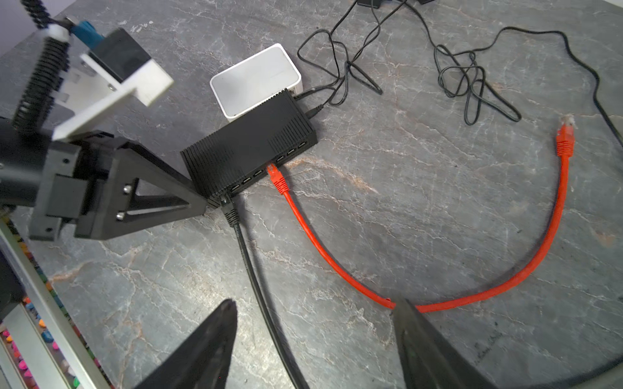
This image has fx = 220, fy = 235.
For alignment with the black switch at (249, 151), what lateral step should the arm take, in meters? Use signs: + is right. -0.069
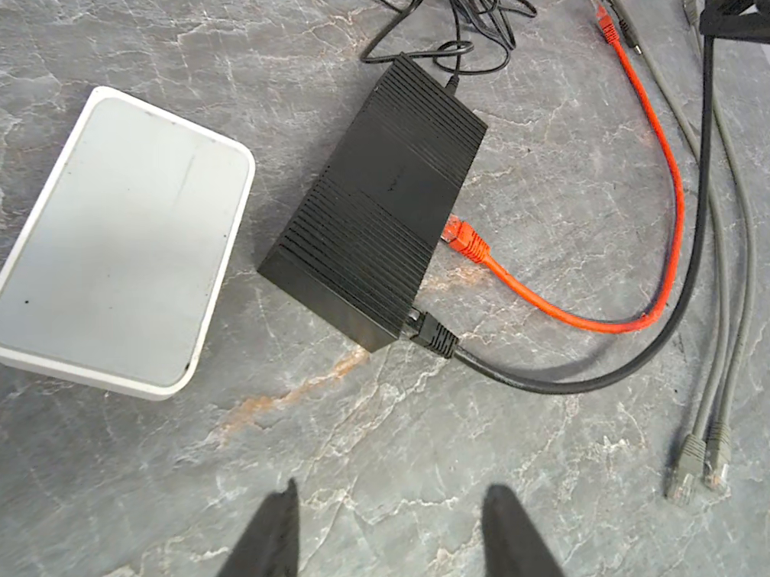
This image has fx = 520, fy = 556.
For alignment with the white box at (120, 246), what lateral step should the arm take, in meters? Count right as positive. -0.095
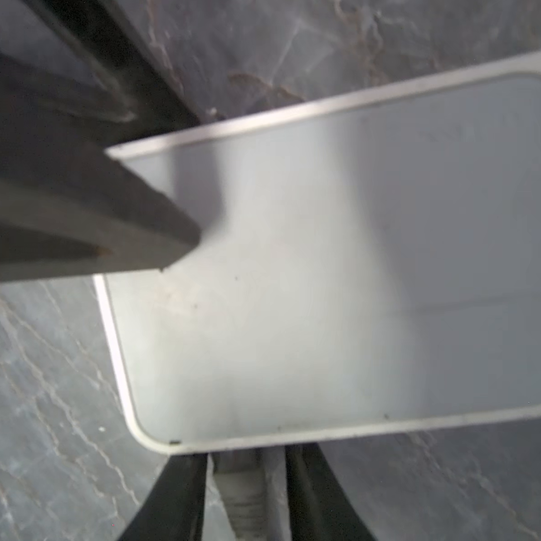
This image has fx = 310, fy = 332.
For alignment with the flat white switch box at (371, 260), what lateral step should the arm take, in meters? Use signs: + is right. +0.028
